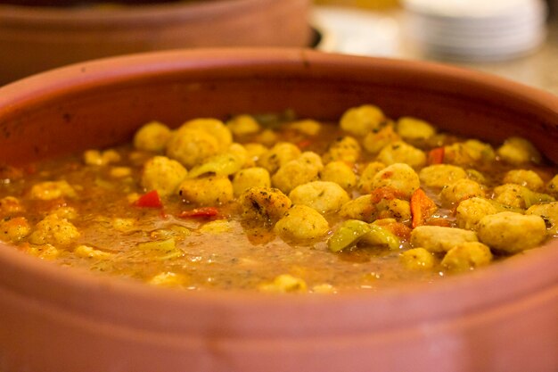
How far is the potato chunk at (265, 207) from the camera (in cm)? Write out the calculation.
Endpoints: (239, 198), (290, 207)
Physical span ≈ 3.0 cm
Span in pixels = sqrt((290 - 239)^2 + (207 - 198)^2) = 52 px
Focal length ≈ 1400 px
Distance from the camera = focal length * physical span / span in pixels = 1400 * 3.0 / 52 = 80.8 cm
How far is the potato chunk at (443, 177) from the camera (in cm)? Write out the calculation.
Endpoints: (419, 178), (466, 174)
Physical span ≈ 2.9 cm
Span in pixels = sqrt((466 - 419)^2 + (178 - 174)^2) = 47 px
Distance from the camera = focal length * physical span / span in pixels = 1400 * 2.9 / 47 = 86.4 cm
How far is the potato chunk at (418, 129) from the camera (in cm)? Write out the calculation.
Endpoints: (396, 129), (435, 129)
Physical span ≈ 2.6 cm
Span in pixels = 435 - 396 = 39 px
Distance from the camera = focal length * physical span / span in pixels = 1400 * 2.6 / 39 = 93.3 cm
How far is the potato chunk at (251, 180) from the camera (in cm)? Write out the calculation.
Endpoints: (232, 186), (269, 174)
Physical span ≈ 2.3 cm
Span in pixels = sqrt((269 - 232)^2 + (186 - 174)^2) = 39 px
Distance from the camera = focal length * physical span / span in pixels = 1400 * 2.3 / 39 = 82.6 cm
